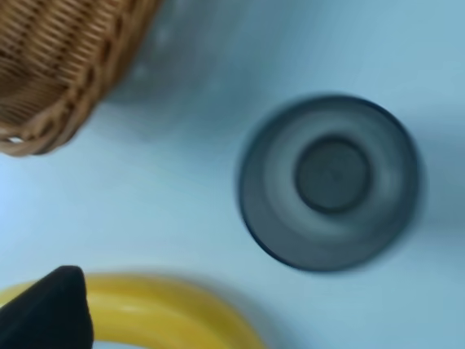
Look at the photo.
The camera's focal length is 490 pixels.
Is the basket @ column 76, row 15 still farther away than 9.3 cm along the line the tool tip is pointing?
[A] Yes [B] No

A

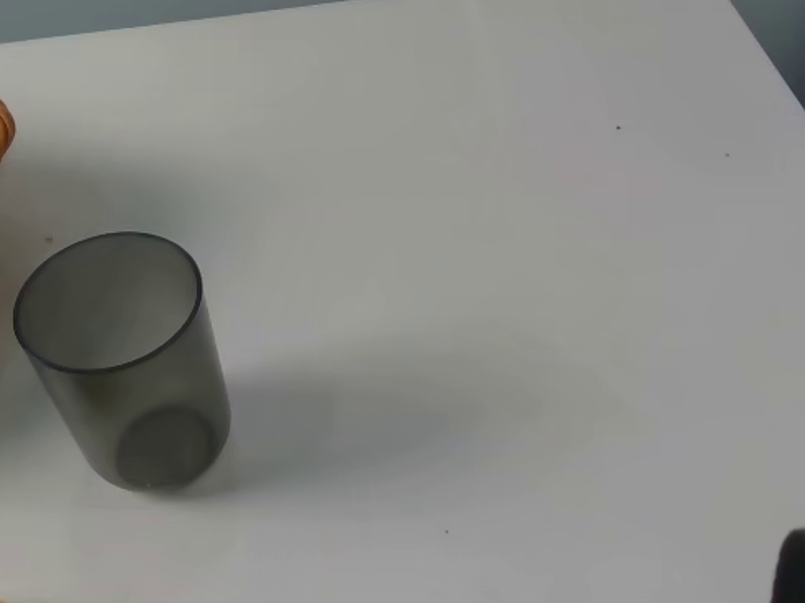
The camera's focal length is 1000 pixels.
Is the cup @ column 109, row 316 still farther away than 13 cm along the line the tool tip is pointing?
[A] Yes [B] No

A

